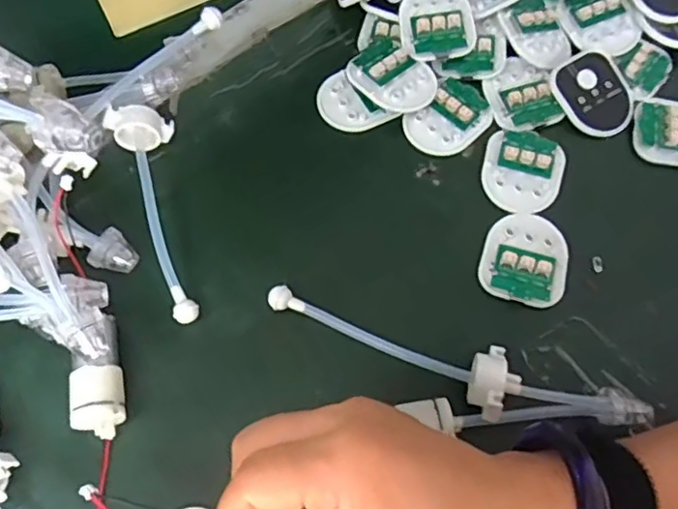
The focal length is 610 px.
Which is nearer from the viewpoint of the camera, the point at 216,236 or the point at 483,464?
the point at 483,464

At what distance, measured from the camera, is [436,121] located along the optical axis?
0.407m

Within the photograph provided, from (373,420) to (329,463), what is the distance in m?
0.024

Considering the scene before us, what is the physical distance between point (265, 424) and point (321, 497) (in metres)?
0.041

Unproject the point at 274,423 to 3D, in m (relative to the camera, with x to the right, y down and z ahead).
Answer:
(-0.025, 0.064, 0.234)

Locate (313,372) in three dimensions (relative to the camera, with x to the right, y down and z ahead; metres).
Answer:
(-0.014, 0.066, 0.347)

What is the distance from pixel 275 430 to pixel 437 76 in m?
0.284

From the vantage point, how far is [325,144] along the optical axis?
40.6 cm

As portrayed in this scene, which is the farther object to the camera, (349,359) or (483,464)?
(349,359)

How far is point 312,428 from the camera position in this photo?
22.2cm

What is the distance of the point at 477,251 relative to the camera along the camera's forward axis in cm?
37.5

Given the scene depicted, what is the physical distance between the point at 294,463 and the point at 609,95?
1.097ft

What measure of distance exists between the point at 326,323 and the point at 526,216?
14.3cm

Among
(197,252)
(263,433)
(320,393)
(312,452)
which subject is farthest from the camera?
(197,252)

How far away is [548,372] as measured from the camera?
349mm

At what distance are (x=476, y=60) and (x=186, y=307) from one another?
0.825ft

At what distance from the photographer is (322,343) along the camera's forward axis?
34.9 cm

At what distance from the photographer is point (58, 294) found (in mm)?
313

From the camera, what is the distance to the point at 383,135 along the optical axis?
409mm

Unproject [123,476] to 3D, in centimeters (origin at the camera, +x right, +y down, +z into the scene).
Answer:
(-11.4, 11.7, 32.4)

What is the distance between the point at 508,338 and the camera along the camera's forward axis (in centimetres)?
35.2

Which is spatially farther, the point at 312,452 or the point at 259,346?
the point at 259,346

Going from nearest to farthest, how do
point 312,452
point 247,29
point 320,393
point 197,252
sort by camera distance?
point 312,452 < point 320,393 < point 197,252 < point 247,29
